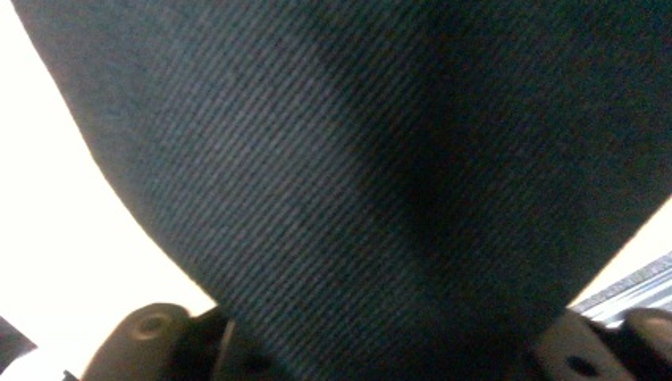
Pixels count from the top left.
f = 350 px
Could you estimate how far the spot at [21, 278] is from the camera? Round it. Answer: 21 cm from the camera.
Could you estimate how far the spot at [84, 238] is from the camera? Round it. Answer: 21 cm from the camera.
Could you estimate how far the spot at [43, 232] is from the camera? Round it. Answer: 20 cm from the camera.
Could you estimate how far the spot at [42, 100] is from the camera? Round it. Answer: 18 cm from the camera.
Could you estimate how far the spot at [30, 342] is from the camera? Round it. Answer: 23 cm from the camera.
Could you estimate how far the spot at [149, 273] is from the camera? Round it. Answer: 21 cm from the camera.
